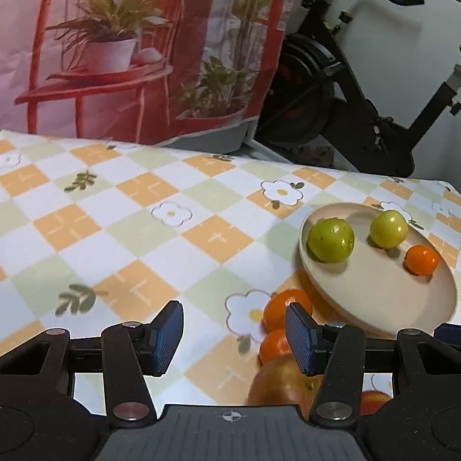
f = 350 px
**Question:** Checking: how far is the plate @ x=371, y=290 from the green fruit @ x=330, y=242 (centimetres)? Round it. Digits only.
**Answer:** 7

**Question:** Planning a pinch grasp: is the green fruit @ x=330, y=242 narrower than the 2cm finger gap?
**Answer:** No

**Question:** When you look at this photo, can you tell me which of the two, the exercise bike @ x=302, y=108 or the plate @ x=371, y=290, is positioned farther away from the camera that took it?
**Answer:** exercise bike

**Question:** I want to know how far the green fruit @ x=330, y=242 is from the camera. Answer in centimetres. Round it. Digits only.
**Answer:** 33

